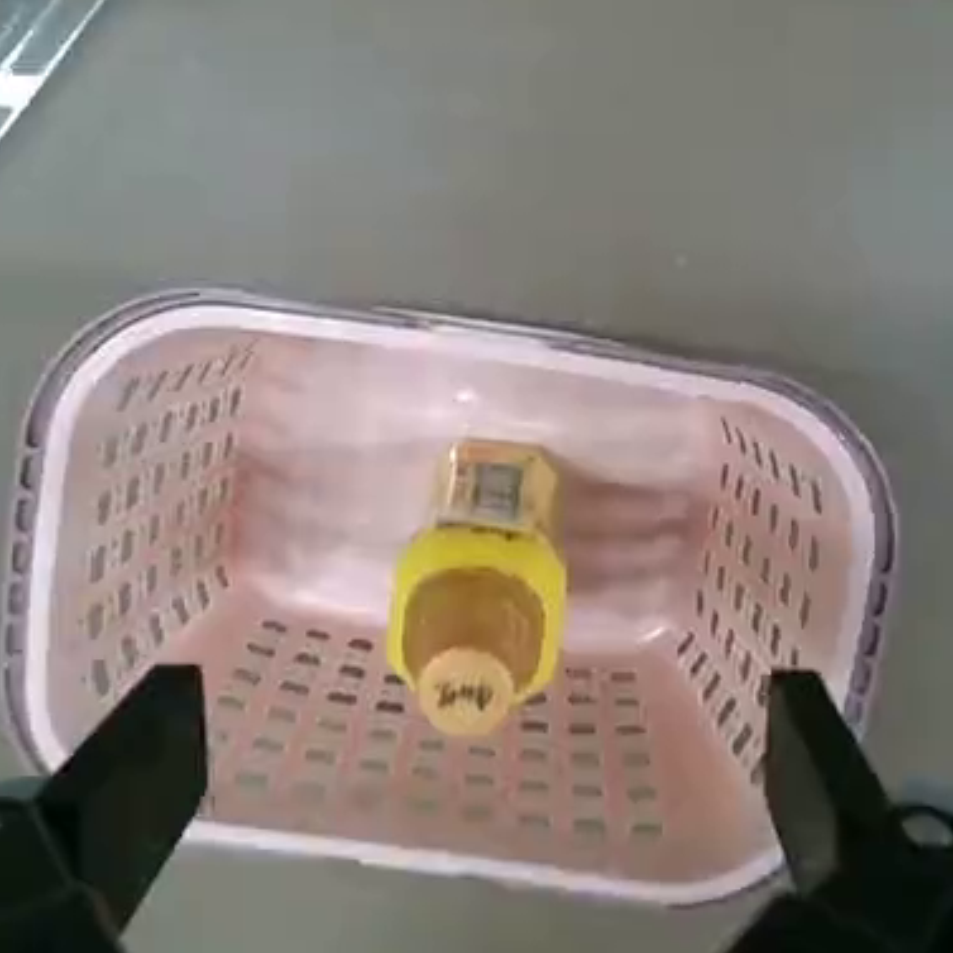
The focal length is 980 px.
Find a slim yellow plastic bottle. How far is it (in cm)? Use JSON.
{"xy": [479, 590], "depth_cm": 32.2}
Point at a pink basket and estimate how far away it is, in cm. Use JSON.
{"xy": [231, 453], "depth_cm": 48.0}
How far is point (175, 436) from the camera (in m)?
0.41
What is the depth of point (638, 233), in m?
0.49
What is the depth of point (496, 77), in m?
0.48
